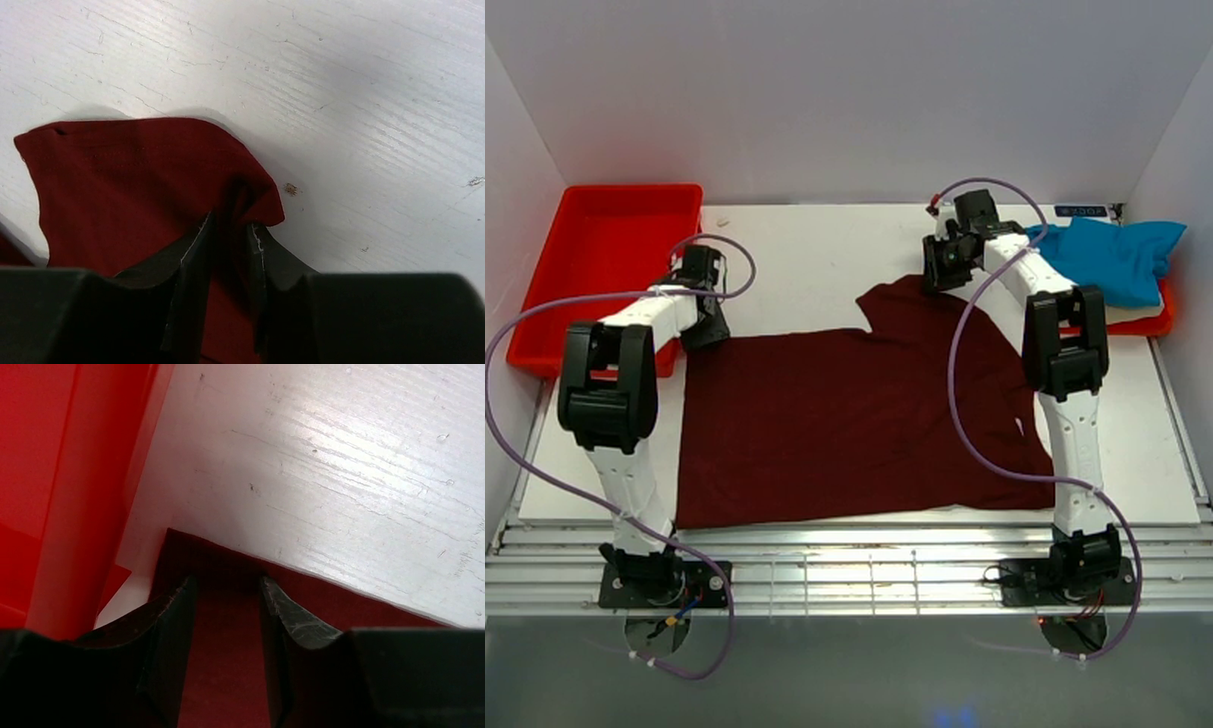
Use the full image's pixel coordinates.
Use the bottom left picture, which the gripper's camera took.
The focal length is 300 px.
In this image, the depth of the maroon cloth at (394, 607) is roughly 15 centimeters.
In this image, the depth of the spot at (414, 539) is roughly 14 centimeters.
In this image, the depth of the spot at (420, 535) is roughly 14 centimeters.
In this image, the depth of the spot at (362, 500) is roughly 13 centimeters.
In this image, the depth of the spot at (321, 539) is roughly 14 centimeters.
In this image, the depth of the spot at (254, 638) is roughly 16 centimeters.
